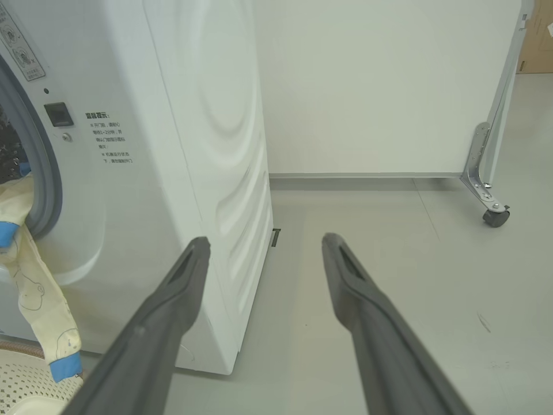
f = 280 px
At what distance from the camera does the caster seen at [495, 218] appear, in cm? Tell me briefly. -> Relative to the camera, the caster seen at [495, 218] sits at a depth of 72.3cm.
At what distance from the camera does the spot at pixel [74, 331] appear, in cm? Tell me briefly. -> Relative to the camera, the spot at pixel [74, 331] sits at a depth of 36.7cm.
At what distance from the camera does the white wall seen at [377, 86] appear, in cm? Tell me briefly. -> Relative to the camera, the white wall seen at [377, 86] sits at a depth of 73.6cm.
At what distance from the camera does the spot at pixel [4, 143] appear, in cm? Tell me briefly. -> Relative to the camera, the spot at pixel [4, 143] sits at a depth of 43.7cm.
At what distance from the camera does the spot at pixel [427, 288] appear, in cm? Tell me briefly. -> Relative to the camera, the spot at pixel [427, 288] sits at a depth of 61.1cm.
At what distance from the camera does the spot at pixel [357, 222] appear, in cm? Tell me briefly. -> Relative to the camera, the spot at pixel [357, 222] sits at a depth of 80.4cm.
